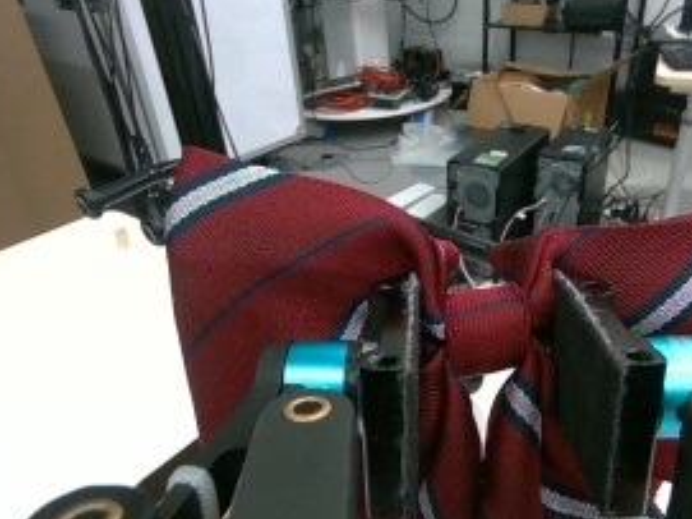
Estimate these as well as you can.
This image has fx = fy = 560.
Imagine looking back at the camera from the far side of the scene. Would the knot be on your left or right compared to the dark red necktie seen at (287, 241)? Format: JSON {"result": "left"}
Someone meant to say 'the left one' of the dark red necktie and the knot, as the camera sees them, but said 'the right one' by mistake. Which did they intend, the dark red necktie or the knot? Format: JSON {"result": "the dark red necktie"}
